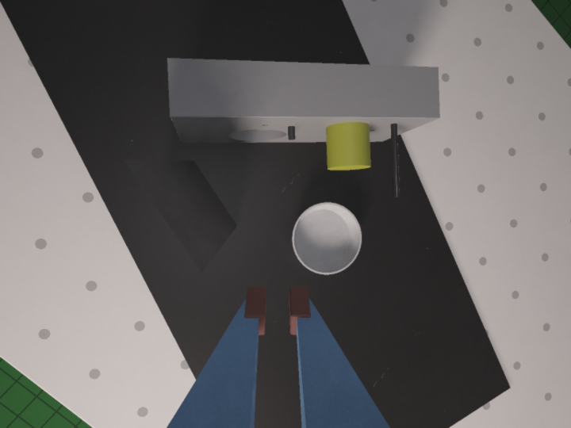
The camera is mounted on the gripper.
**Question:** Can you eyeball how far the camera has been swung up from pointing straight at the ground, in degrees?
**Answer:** 11

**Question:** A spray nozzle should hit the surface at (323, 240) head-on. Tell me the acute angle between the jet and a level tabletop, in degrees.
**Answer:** 90

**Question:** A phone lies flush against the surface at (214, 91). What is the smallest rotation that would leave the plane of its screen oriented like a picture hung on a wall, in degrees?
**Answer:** 90

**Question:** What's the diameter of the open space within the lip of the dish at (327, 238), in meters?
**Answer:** 0.057

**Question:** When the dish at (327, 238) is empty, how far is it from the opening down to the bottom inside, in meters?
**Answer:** 0.014

